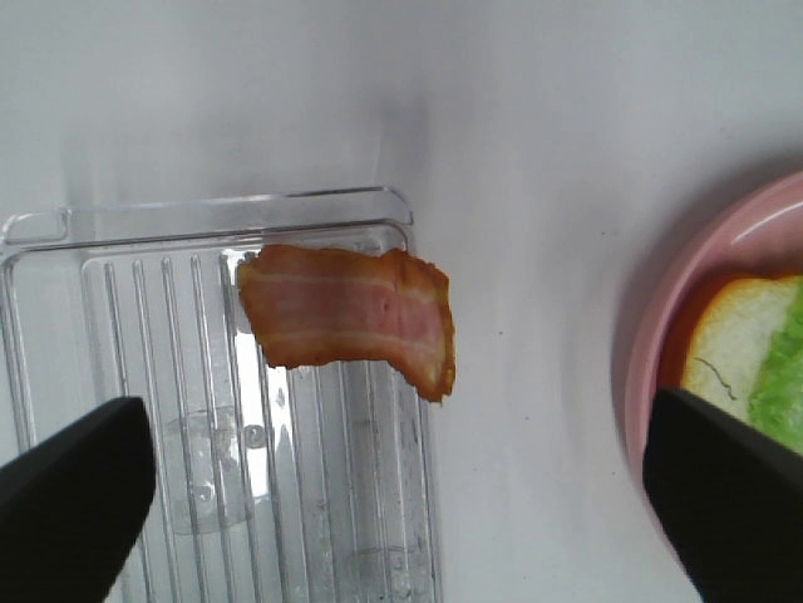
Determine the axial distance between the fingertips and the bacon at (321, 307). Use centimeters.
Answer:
Projected onto the approach axis, the distance from the fingertips to the bacon at (321, 307) comes to 12.8 centimeters.
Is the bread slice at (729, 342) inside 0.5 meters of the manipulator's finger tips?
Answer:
yes
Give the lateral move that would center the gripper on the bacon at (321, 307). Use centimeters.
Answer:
The side-to-side move that centers the gripper on the bacon at (321, 307) is 2.9 centimeters to the left.
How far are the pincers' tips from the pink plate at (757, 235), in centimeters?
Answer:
The separation between the fingertips and the pink plate at (757, 235) measures 21.6 centimeters.
